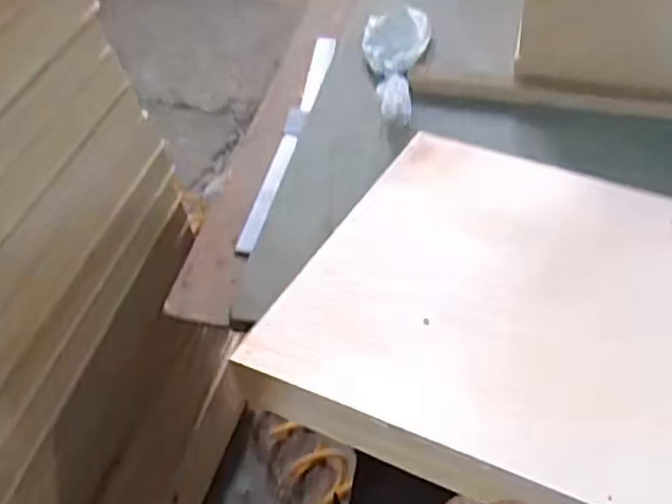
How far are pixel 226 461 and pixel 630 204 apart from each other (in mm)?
631

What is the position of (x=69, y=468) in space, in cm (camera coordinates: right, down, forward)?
(-21.0, 17.2, 56.5)

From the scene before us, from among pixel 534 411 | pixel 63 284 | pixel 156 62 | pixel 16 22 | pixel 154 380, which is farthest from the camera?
pixel 156 62

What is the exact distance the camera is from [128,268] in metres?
0.580

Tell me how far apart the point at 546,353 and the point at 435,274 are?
3.22 inches

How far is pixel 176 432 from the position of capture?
2.419 ft

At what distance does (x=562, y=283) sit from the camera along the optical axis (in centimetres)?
41.1

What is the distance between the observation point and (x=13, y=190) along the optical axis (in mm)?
445

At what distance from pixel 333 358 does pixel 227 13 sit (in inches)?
50.26

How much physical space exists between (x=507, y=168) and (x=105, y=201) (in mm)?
299

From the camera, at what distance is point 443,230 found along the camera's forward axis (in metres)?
0.431

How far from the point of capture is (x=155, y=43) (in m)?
1.422

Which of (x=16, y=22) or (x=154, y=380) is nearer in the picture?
(x=16, y=22)

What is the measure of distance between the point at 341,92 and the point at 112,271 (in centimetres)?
24.2

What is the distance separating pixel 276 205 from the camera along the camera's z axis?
0.522 metres

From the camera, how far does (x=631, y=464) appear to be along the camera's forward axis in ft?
1.119

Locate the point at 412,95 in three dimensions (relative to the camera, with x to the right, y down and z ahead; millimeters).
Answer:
(67, -135, 573)

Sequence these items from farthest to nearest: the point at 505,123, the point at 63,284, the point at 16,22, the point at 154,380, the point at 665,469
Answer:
1. the point at 154,380
2. the point at 505,123
3. the point at 63,284
4. the point at 16,22
5. the point at 665,469

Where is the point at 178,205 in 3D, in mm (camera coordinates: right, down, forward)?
(-144, -43, 640)

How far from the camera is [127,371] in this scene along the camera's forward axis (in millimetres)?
619

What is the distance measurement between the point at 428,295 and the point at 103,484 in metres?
0.383

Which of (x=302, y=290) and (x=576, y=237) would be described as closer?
(x=302, y=290)

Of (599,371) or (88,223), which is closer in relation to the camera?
(599,371)
